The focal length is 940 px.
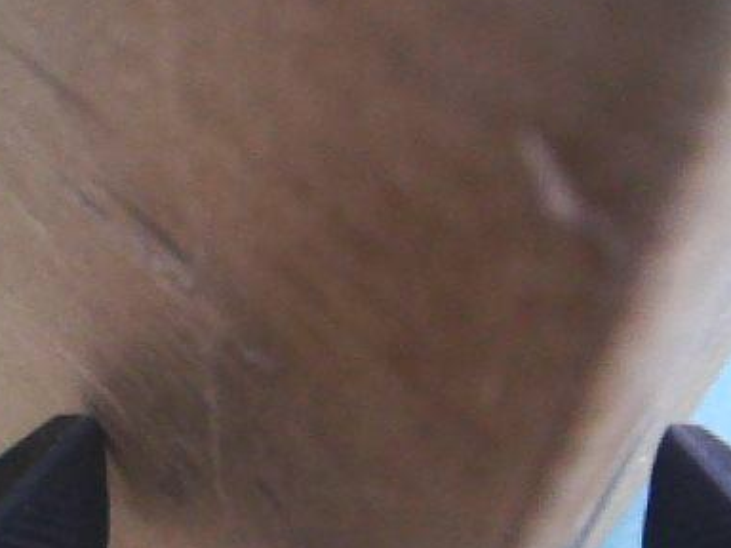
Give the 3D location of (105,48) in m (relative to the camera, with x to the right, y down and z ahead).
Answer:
(-0.022, -0.019, 0.081)

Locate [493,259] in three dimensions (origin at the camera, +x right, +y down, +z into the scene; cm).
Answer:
(0.9, -0.1, 6.6)

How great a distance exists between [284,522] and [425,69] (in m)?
0.065

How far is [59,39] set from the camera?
84mm

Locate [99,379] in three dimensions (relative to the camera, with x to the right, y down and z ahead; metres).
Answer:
(-0.034, 0.013, 0.120)

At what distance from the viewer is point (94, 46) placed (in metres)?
0.082

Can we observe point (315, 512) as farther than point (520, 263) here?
Yes

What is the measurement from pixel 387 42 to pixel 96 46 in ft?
0.106

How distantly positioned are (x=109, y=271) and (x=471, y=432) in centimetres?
4.6

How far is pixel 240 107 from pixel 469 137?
0.021 meters

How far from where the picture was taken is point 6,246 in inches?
4.69

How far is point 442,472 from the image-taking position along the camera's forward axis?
0.273 feet

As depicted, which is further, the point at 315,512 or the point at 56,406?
the point at 56,406

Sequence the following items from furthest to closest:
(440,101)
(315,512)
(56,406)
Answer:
1. (56,406)
2. (315,512)
3. (440,101)

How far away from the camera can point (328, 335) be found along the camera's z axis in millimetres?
83

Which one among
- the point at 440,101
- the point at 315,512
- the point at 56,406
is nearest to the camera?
the point at 440,101

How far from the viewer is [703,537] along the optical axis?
10.5cm

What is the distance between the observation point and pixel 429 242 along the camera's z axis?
69mm

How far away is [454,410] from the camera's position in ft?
0.254

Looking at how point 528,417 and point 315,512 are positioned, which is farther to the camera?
point 315,512

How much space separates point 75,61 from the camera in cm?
8.5

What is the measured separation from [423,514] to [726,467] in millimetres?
39
